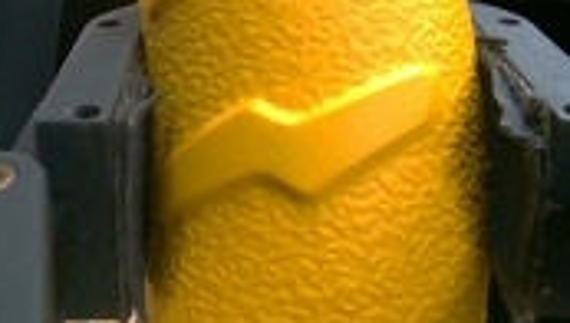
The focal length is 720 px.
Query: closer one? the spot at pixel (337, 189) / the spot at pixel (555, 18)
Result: the spot at pixel (337, 189)
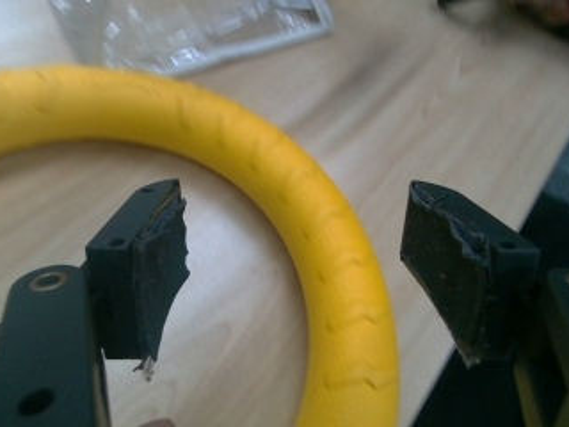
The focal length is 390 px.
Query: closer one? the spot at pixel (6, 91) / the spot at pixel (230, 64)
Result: the spot at pixel (6, 91)
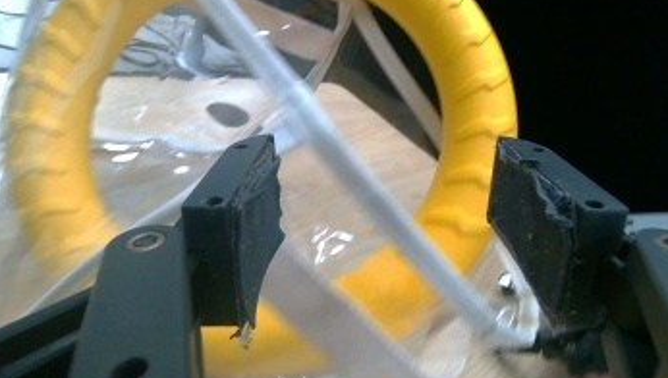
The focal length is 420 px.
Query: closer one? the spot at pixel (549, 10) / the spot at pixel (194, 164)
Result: the spot at pixel (194, 164)
